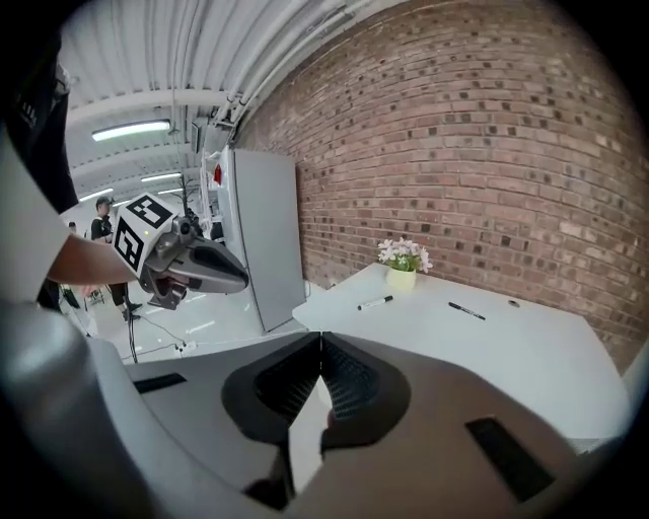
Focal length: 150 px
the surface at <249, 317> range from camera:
55.6 in
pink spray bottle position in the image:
not in view
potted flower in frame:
yes
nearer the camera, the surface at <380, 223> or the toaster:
no toaster in view
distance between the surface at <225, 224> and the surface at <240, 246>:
12.8 in
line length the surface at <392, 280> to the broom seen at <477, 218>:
not in the image
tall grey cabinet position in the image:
<265, 234>
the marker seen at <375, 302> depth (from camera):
20.5 in
